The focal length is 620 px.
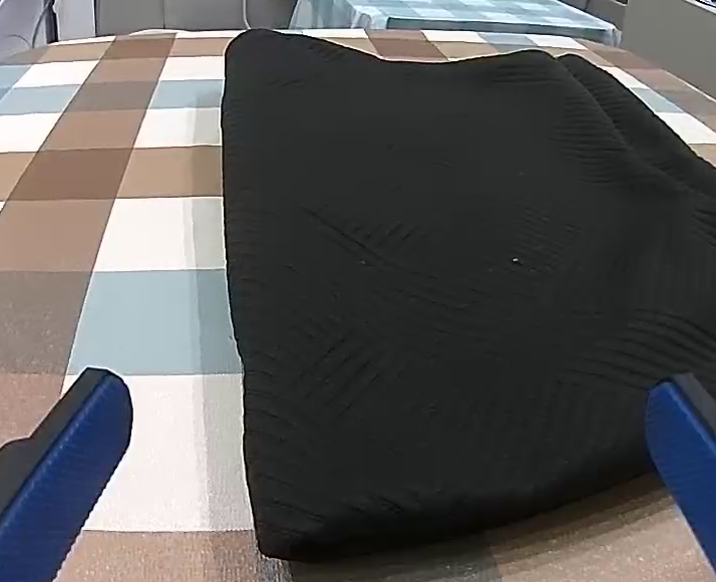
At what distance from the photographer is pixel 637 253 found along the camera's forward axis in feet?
0.948

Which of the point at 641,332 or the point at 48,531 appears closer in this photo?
the point at 48,531

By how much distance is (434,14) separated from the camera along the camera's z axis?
1.306 m

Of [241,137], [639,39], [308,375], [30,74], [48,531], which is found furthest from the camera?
[639,39]

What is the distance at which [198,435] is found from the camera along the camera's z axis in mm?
231

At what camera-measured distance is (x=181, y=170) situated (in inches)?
15.72

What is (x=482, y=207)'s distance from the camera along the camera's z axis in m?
0.319

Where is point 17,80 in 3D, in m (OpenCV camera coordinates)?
(-0.344, -0.196, 0.524)

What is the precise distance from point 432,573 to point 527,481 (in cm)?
4.4

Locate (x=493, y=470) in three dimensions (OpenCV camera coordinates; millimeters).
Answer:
(43, 59, 193)

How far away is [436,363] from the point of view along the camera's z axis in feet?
0.757

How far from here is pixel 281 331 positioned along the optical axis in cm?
23.7

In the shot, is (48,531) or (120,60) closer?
(48,531)

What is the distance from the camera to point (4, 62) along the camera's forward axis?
0.570 m

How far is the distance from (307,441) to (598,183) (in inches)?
9.82

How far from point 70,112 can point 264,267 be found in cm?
31.6

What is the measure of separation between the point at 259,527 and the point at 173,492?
49 mm

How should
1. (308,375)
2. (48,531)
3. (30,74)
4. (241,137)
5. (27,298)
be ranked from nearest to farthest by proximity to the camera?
(48,531) < (308,375) < (27,298) < (241,137) < (30,74)

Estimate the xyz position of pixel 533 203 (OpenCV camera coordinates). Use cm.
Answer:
(9.6, -4.7, 32.7)

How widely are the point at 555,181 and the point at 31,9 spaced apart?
2.209 meters

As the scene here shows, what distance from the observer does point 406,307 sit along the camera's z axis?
0.255 metres

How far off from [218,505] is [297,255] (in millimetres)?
117

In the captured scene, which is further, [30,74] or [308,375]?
[30,74]
